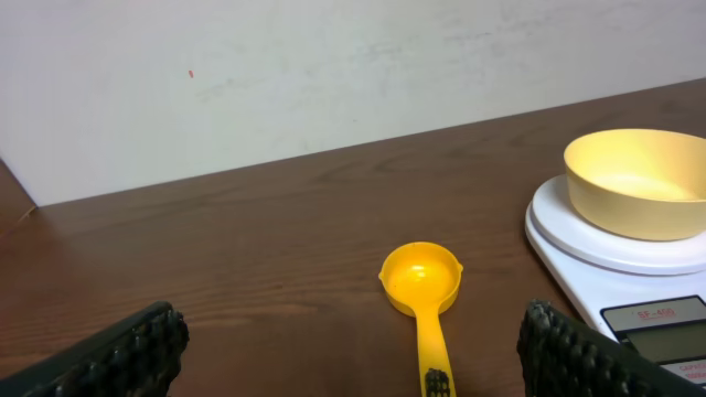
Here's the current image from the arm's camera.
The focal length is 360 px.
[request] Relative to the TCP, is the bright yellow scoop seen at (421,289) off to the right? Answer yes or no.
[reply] Yes
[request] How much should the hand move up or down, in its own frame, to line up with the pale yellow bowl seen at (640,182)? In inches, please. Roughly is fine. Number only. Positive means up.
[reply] -2
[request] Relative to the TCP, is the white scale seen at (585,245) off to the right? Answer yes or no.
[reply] Yes
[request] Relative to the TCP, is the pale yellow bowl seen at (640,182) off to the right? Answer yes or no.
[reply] Yes
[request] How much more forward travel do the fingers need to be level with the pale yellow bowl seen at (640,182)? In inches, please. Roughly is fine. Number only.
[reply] 9
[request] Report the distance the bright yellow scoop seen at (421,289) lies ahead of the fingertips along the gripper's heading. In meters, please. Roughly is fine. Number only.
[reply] 0.17
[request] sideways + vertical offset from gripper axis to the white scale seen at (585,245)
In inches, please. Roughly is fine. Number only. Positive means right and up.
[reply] (7, -3)
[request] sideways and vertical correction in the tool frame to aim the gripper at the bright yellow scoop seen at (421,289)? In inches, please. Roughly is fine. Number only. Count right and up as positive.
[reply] (2, -5)
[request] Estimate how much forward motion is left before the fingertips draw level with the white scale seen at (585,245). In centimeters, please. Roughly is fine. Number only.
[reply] 17
